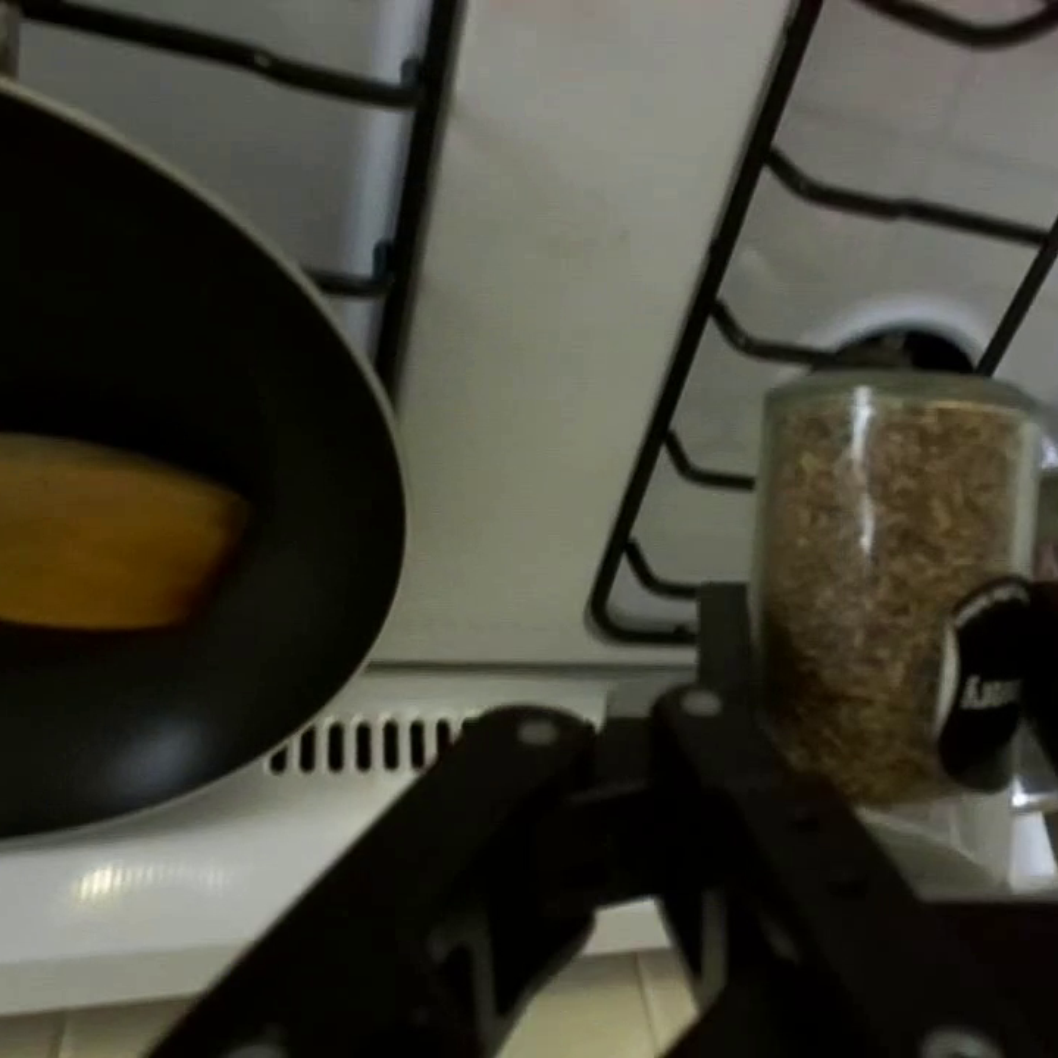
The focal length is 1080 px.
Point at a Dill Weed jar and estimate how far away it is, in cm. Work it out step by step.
Position in the image: (902, 450)
Opposite edges: (873, 803), (907, 370)
Size in the image = √((907 - 873)² + (803 - 370)²) = 434 px
Physical size ≈ 6.0 cm
Depth = focal length · physical size / size in the image = 1080 · 6.0 / 434 = 14.9 cm
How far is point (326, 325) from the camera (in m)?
0.27
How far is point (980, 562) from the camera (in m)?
0.15
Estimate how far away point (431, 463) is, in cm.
40.4
